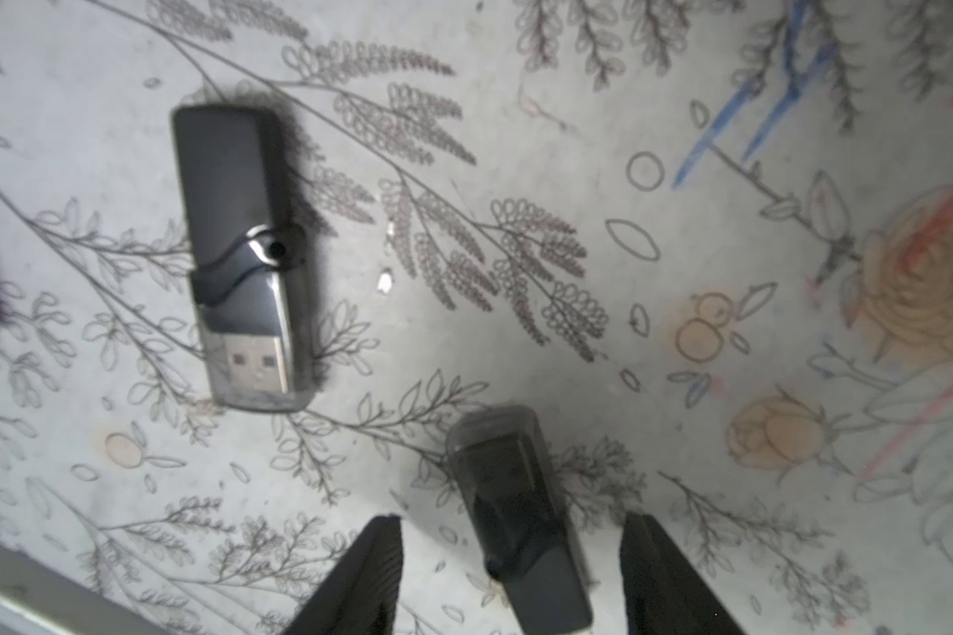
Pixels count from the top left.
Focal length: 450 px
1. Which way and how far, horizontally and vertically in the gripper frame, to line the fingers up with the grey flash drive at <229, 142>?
Left: 1.9 in, up: 2.9 in
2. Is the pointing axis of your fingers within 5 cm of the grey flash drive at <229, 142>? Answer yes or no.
No
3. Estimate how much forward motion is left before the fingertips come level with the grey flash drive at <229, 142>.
0.5 in
